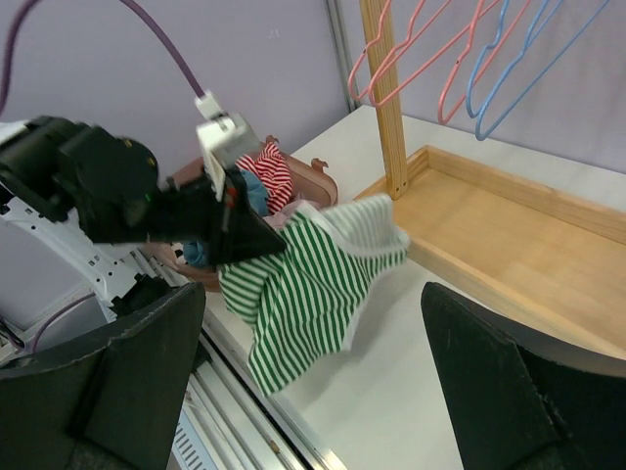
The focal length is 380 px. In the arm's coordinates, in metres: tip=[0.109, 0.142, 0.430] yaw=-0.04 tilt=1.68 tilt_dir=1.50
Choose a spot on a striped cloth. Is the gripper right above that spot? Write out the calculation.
Striped cloth: pixel (300, 298)
Spot straight below the gripper: below the image
Gap right in the image ≈ -0.082 m
Gap up in the image ≈ 0.193 m
Image right, in the arm's axes = (cos(yaw), sin(yaw)) = (cos(-0.04), sin(-0.04)) = (0.999, -0.040)
Image up, in the arm's axes = (-sin(yaw), cos(yaw)) = (0.040, 0.999)
Move = gap right × image right + gap up × image up = -0.082 × (0.999, -0.040) + 0.193 × (0.040, 0.999) = (-0.074, 0.196) m
Goal = tip + move = (0.109, 0.142) + (-0.074, 0.196) = (0.035, 0.338) m
Length of the move = √((-0.074)² + 0.196²) = 0.210 m
Lined up (within 0.02 m)? 0.210 ≥ 0.02, so no
